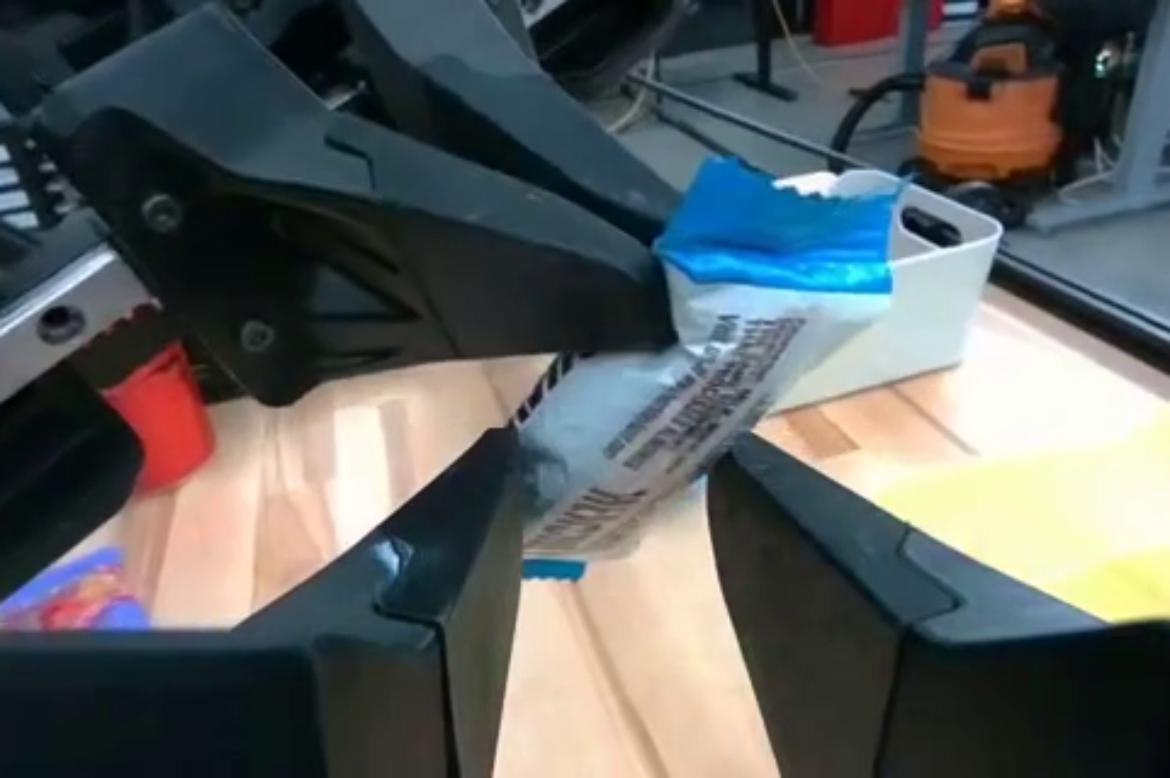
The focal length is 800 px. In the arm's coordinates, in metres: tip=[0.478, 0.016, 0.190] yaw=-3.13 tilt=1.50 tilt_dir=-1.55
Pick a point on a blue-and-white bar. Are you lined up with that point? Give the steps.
Blue-and-white bar: pixel (721, 365)
Spot straight below the gripper: (637, 472)
Error right in the image ≈ 0.010 m
Error up in the image ≈ -0.014 m (as if seen from straight overhead; perspective puts the point's pixel above the landing spot)
Image right, in the arm's axes = (cos(yaw), sin(yaw)) = (cos(-3.13), sin(-3.13)) = (-1.000, -0.012)
Image up, in the arm's axes = (-sin(yaw), cos(yaw)) = (0.012, -1.000)
Move = error right × image right + error up × image up = 0.010 × (-1.000, -0.012) + (-0.014) × (0.012, -1.000) = (-0.010, 0.014) m
Goal = tip + move = (0.478, 0.016) + (-0.010, 0.014) = (0.468, 0.030) m
Length of the move = √((-0.010)² + 0.014²) = 0.017 m
Lined up (within 0.02 m)? 0.017 < 0.02, so yes
